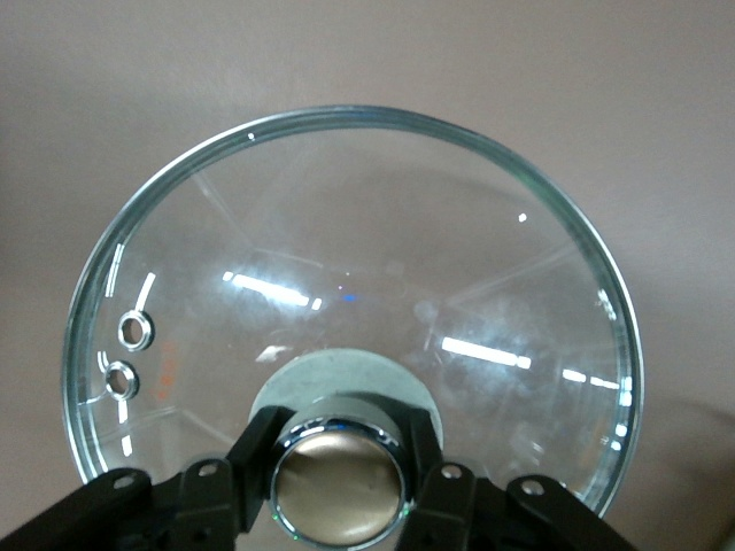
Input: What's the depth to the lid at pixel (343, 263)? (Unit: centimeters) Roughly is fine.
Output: ~30 centimeters
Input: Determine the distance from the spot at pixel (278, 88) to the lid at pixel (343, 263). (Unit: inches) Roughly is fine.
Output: ~5 inches
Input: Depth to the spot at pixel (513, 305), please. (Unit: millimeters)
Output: ~300 millimeters
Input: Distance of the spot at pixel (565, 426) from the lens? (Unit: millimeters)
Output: ~273 millimeters
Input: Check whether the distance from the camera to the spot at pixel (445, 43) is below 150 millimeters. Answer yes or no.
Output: no
